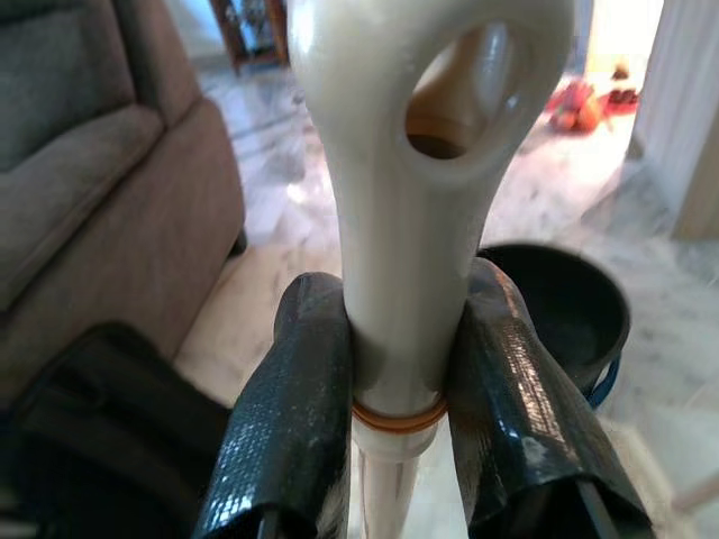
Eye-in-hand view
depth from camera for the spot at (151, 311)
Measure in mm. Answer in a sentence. Seen from the camera, the spot at (151, 311) lies at a depth of 905mm.
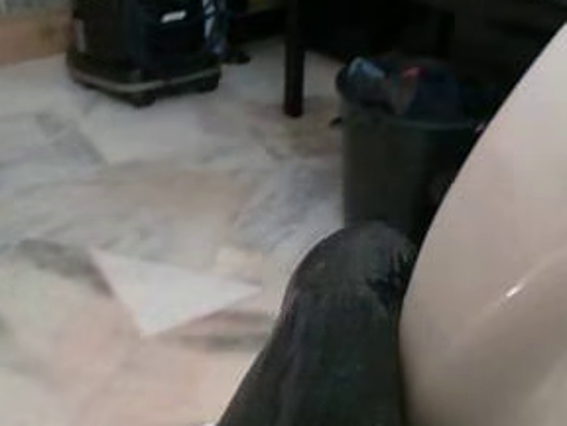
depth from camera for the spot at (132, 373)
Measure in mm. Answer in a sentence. Seen from the camera, the spot at (132, 373) lies at a depth of 1110mm.
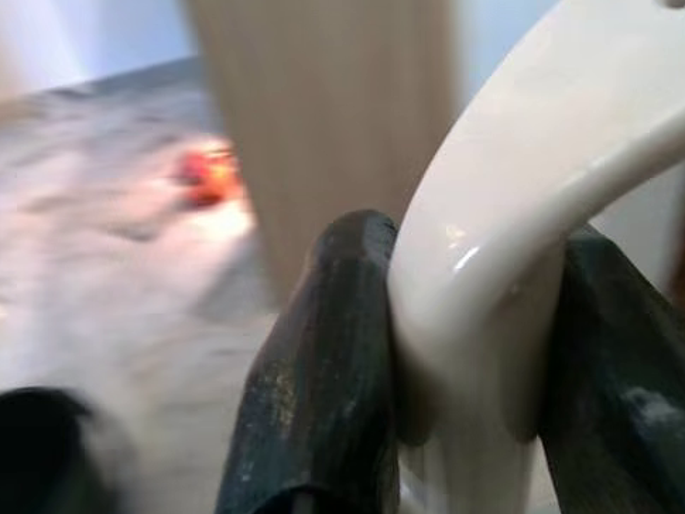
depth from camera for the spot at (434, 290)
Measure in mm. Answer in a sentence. Seen from the camera, the spot at (434, 290) lies at a depth of 60mm.
